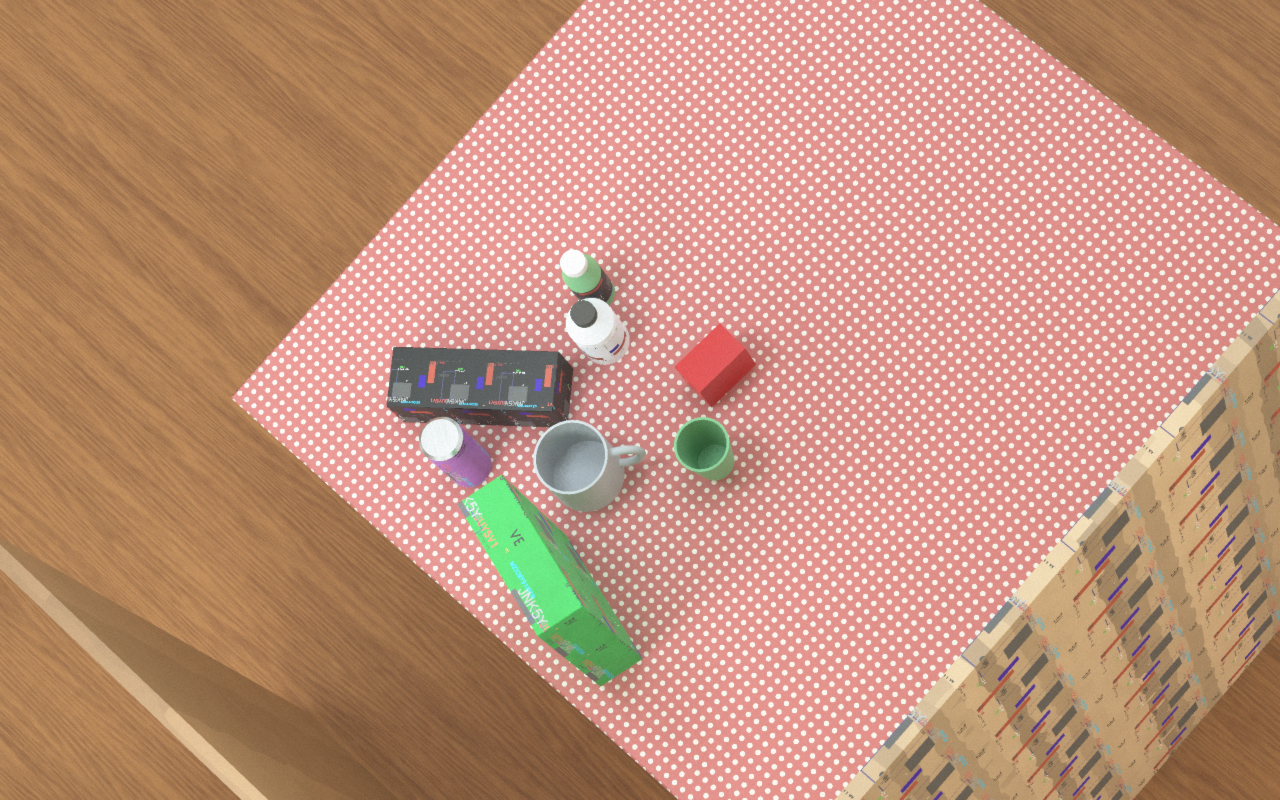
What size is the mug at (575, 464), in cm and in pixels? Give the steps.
True size ≈ 10.9 cm
Opposite edges: (536, 446), (621, 485)
Size in pixels = sqrt((621 - 536)^2 + (485 - 446)^2) = 94 px
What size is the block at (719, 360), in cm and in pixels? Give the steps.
True size ≈ 7.5 cm
Opposite edges: (692, 388), (738, 342)
Size in pixels = sqrt((738 - 692)^2 + (388 - 342)^2) = 65 px
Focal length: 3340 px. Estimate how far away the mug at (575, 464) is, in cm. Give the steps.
Distance = focal length * true size / size in pixels = 3340 * 10.9 / 94 = 387.3 cm
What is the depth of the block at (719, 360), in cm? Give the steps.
Distance = focal length * true size / size in pixels = 3340 * 7.5 / 65 = 385.4 cm
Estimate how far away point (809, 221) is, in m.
3.97
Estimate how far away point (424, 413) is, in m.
3.97
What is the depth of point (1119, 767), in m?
4.39
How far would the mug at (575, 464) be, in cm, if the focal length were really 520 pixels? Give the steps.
Distance = focal length * true size / size in pixels = 520 * 10.9 / 94 = 60.3 cm
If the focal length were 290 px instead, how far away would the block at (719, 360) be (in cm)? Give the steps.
Distance = focal length * true size / size in pixels = 290 * 7.5 / 65 = 33.5 cm
